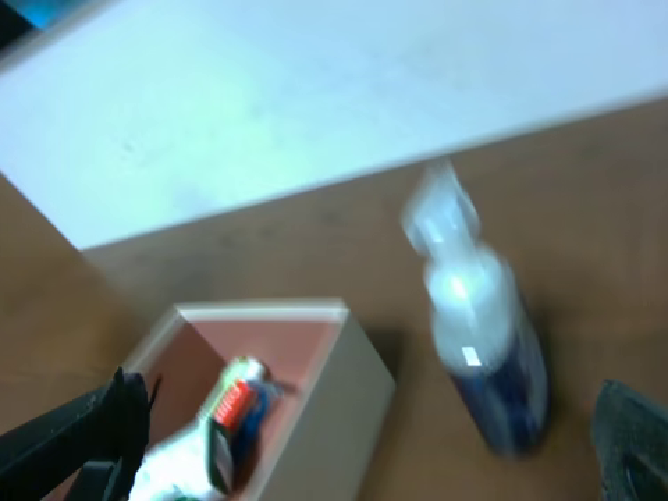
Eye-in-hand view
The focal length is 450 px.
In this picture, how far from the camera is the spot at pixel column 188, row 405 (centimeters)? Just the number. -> 42.2
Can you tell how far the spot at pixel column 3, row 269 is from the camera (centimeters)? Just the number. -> 99.8
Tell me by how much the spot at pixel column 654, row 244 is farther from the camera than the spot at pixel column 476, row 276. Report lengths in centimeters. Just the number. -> 11.8
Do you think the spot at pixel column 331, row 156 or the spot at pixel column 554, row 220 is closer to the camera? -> spot at pixel column 554, row 220
